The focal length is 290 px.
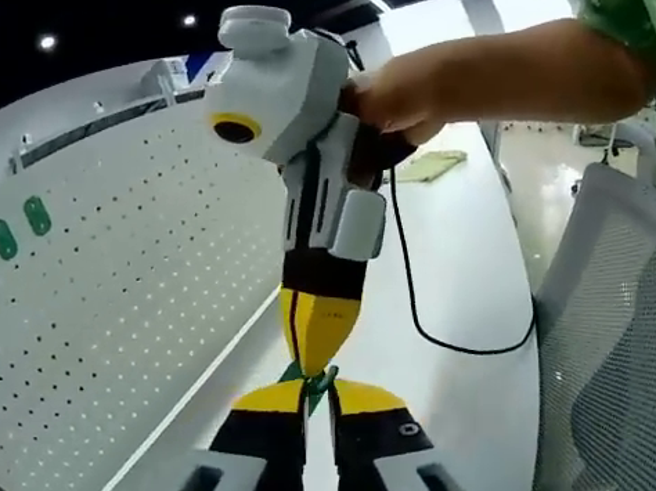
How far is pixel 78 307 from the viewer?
235 millimetres

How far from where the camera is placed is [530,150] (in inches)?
118.44

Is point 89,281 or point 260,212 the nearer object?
point 89,281

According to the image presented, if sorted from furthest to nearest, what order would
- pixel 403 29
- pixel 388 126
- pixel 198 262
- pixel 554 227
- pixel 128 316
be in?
pixel 403 29 → pixel 554 227 → pixel 198 262 → pixel 128 316 → pixel 388 126

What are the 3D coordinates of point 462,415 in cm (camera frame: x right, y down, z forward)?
(12.6, 15.6, 21.6)

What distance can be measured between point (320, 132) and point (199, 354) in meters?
0.367

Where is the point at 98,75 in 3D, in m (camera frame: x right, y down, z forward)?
(-2.329, -1.764, 1.921)

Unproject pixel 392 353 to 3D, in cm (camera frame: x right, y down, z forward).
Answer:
(7.6, 12.5, 32.0)

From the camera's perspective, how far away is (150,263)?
328mm

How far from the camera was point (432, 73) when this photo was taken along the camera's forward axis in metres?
0.141

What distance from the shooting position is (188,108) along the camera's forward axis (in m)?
0.387

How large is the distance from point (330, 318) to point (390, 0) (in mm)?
6183

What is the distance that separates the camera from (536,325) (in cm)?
26.5

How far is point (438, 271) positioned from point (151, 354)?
0.422 m

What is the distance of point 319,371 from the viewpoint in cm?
14.4

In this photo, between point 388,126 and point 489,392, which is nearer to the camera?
point 388,126

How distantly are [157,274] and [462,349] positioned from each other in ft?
1.255

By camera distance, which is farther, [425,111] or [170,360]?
[170,360]

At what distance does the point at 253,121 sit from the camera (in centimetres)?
13.2

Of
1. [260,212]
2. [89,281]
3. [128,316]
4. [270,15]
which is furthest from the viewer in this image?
[260,212]

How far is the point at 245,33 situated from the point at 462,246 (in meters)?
0.440

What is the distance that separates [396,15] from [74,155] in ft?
20.732

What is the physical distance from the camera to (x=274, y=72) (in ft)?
0.395
